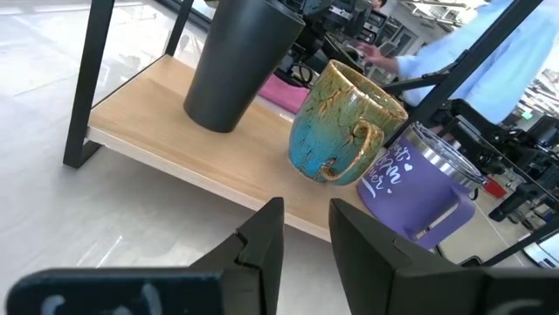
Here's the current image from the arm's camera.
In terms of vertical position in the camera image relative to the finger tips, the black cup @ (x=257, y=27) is further up.
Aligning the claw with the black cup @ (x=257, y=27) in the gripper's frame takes 30 mm left and 77 mm up.
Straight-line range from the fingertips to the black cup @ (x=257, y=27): 167 mm.
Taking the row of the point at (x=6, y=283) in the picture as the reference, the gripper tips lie above it.
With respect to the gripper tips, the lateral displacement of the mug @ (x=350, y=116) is 50 mm right.
